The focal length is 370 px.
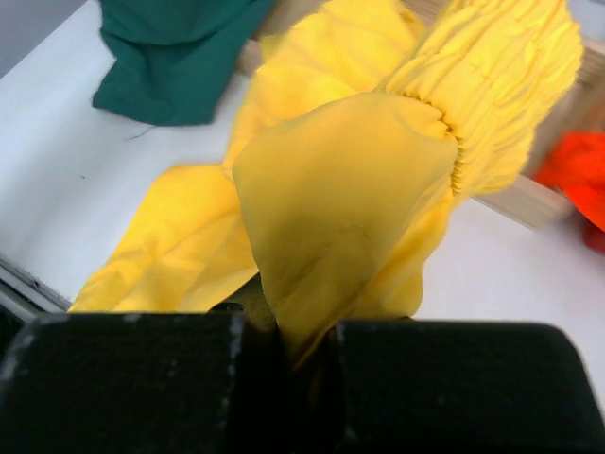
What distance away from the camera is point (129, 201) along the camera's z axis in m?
0.427

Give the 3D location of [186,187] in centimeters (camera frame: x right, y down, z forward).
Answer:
(-13.8, -2.7, 39.9)

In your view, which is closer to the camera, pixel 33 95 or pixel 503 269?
pixel 503 269

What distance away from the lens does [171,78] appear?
0.459 m

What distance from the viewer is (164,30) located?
1.375 ft

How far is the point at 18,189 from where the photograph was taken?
1.429 ft

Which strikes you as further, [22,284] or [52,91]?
[52,91]

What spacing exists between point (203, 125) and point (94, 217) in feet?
0.562

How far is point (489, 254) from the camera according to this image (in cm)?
39.9

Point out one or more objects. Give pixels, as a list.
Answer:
- yellow shorts (350, 170)

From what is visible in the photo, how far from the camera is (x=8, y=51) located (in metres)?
0.515

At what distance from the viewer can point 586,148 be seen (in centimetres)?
36.6

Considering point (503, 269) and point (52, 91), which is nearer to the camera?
point (503, 269)

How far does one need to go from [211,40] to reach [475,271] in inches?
15.75

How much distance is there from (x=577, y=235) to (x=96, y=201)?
0.547 metres

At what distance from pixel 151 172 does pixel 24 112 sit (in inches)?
8.34

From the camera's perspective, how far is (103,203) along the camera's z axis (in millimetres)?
426

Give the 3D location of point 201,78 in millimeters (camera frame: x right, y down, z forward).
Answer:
(-136, -161, 449)
